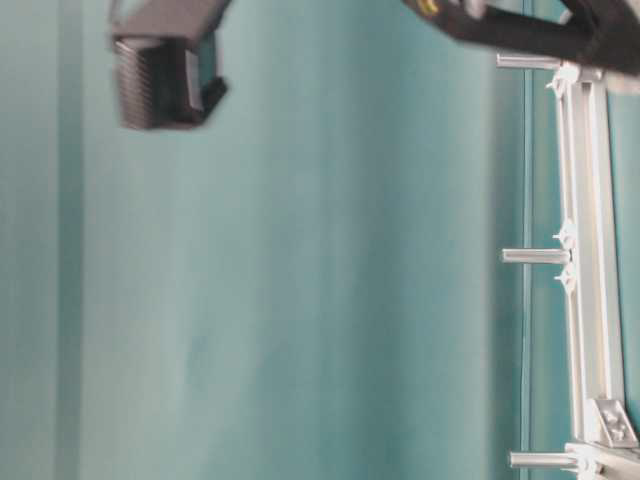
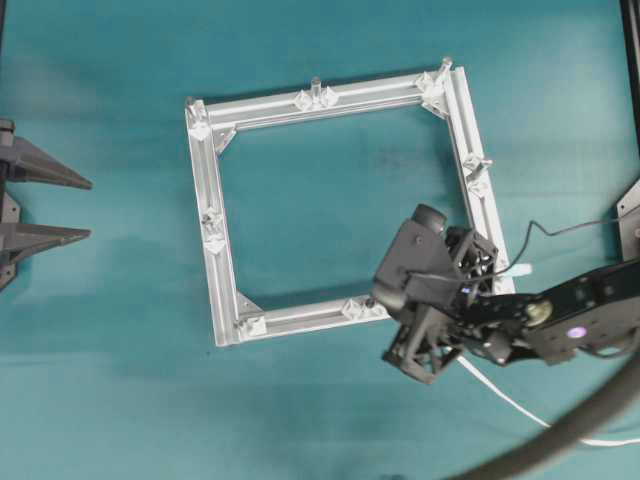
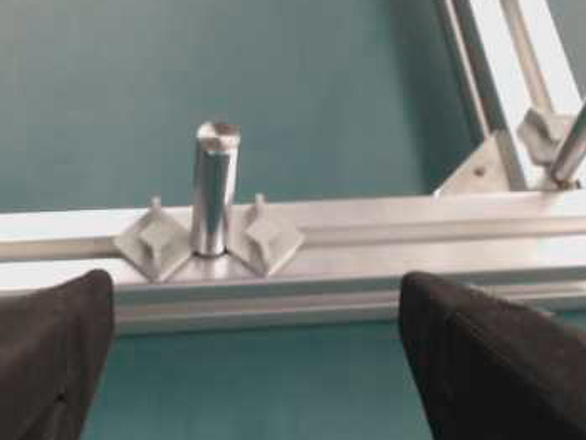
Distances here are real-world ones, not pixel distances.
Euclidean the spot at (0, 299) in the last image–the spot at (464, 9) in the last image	21 centimeters
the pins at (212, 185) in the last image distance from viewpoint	30 centimeters
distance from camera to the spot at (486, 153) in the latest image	38 centimeters
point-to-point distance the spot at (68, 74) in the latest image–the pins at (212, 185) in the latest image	13 centimeters
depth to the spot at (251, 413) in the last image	33 centimeters
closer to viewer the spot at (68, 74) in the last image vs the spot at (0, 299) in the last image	the spot at (0, 299) in the last image
